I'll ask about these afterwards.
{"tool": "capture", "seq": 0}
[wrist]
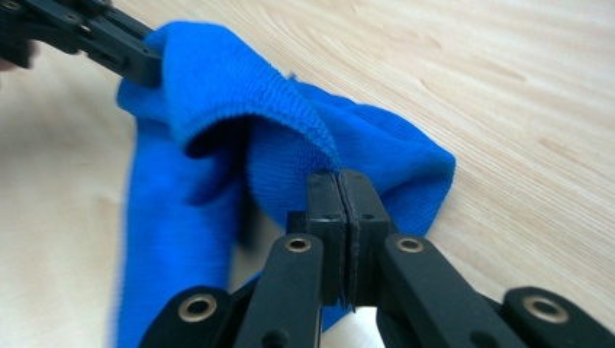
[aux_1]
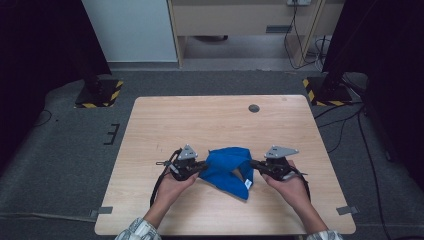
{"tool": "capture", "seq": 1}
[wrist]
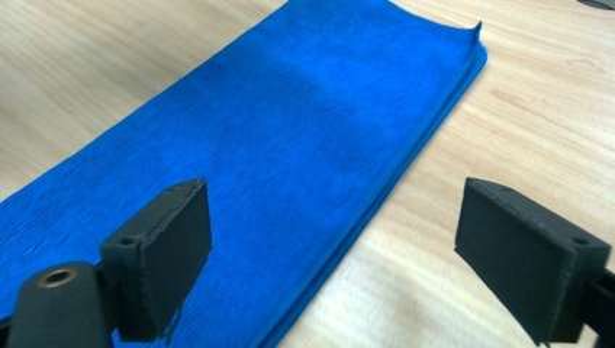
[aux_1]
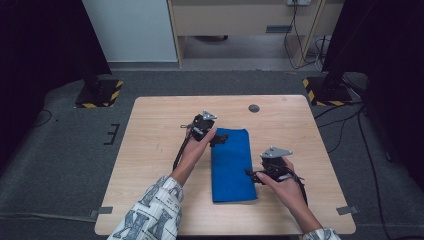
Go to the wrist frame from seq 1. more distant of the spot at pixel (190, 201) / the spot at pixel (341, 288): The spot at pixel (341, 288).
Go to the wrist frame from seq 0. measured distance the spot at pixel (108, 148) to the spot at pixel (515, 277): 27 centimetres.
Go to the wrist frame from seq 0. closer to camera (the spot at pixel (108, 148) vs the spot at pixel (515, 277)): The spot at pixel (515, 277).
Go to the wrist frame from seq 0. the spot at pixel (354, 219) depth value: 8 centimetres.
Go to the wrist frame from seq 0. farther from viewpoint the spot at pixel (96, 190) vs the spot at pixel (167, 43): The spot at pixel (96, 190).
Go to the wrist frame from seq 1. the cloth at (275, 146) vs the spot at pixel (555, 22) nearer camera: The cloth at (275, 146).
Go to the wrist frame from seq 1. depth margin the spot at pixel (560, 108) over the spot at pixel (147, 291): 12 centimetres.
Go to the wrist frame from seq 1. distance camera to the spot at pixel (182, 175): 17 centimetres.
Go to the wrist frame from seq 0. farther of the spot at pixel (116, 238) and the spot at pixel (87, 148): The spot at pixel (87, 148).
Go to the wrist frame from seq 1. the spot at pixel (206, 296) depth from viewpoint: 13 centimetres.
